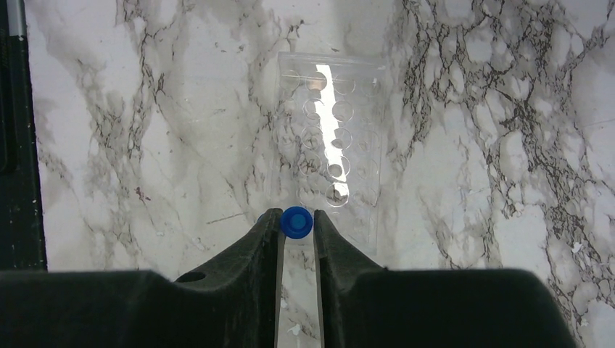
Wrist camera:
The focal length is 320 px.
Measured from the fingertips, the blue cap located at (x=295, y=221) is 0.011 m away.
